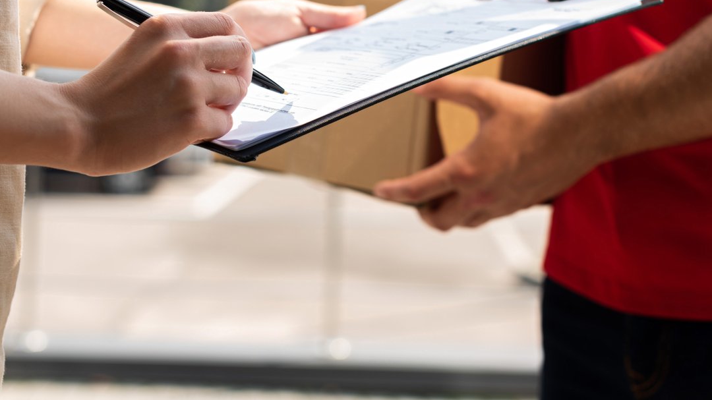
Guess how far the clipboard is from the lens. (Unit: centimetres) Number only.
66.3

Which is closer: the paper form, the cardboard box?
paper form

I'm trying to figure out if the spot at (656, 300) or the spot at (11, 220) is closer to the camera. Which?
spot at (11, 220)

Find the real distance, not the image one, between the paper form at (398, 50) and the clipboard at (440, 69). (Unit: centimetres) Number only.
8.6

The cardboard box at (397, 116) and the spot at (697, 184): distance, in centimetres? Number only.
23.5

